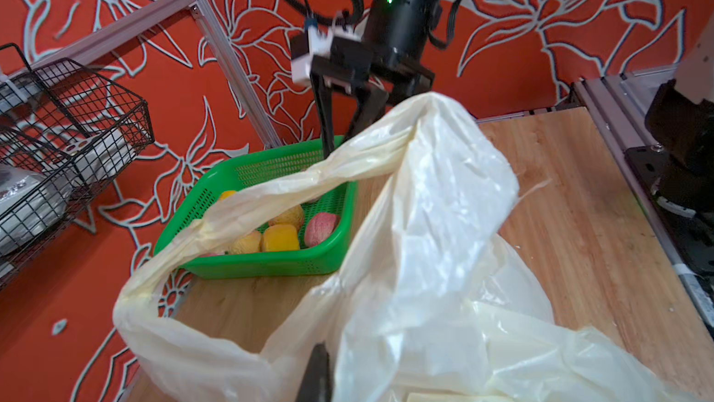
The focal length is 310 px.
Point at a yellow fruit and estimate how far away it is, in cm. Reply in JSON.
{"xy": [279, 238], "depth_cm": 50.7}
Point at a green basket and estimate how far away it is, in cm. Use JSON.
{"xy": [239, 173], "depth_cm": 67.9}
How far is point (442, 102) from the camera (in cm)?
10.6
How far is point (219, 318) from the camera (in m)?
0.513
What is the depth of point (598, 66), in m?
0.589
